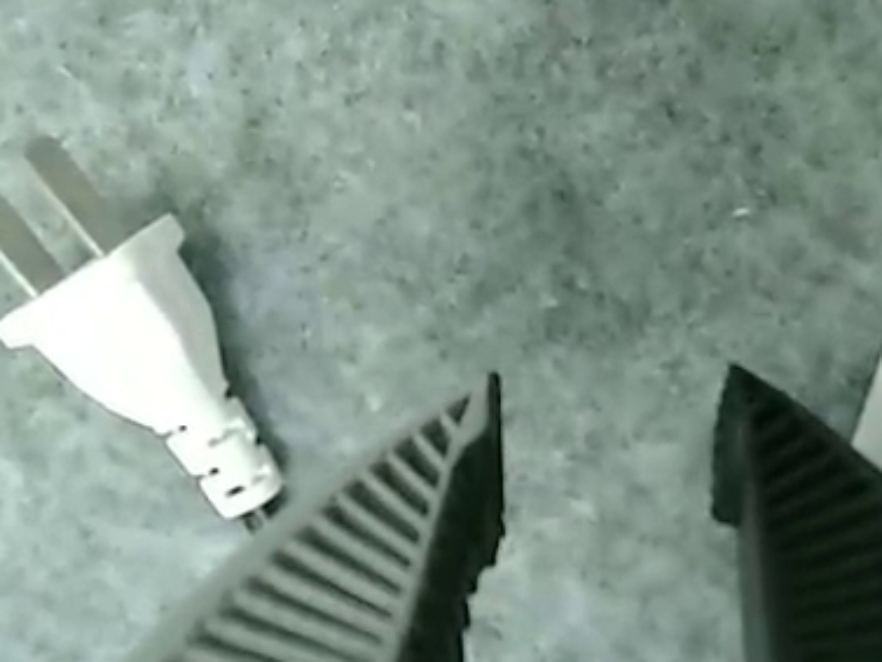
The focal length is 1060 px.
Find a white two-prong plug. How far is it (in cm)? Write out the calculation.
Pixel: (122, 326)
Opposite edges: (81, 389), (181, 263)
Span in pixels = sqrt((181 - 81)**2 + (389 - 263)**2) = 161 px
True span ~ 1.9 cm
Depth = focal length * true span / span in pixels = 1060 * 1.9 / 161 = 12.5 cm
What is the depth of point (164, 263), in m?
0.12
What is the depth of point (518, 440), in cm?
12.9
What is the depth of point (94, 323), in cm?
12.0
